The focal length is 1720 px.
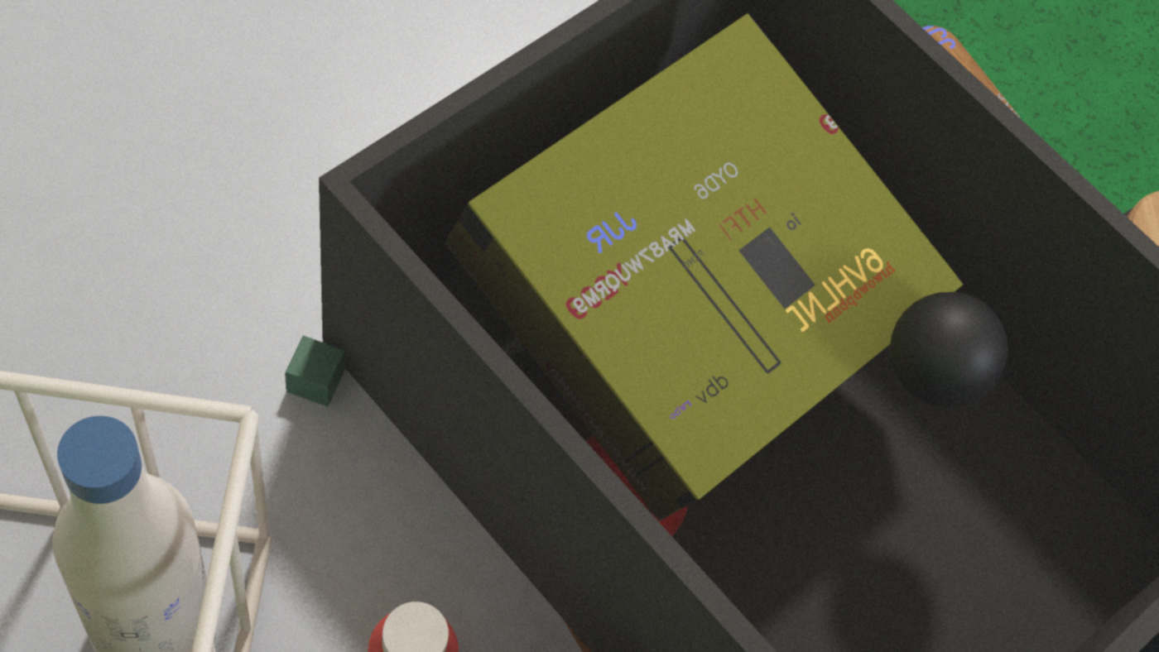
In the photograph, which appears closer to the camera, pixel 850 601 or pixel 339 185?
pixel 339 185

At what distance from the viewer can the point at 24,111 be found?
995mm

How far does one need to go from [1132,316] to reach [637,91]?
27.4 cm

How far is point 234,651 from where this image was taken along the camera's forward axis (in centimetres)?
85.9

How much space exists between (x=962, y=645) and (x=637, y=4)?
37.6cm

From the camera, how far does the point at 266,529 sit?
2.870ft

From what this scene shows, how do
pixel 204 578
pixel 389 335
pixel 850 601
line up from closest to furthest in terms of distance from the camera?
pixel 204 578 → pixel 389 335 → pixel 850 601

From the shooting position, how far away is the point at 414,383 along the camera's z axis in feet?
2.83

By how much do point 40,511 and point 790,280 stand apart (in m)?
0.40

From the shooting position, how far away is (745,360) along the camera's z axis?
0.83 metres

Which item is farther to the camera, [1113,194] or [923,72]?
[1113,194]

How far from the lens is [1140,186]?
181.6 cm

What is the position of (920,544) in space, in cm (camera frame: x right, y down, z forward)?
(18.5, 11.8, 93.5)

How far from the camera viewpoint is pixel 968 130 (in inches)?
34.91

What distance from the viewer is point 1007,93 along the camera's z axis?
185.1cm

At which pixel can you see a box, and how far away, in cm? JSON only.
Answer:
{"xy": [699, 264], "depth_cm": 83.7}

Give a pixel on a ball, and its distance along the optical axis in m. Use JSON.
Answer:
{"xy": [949, 349], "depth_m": 0.809}

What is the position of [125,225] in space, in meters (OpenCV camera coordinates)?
(-0.255, -0.056, 0.969)

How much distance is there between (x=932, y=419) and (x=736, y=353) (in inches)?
7.57
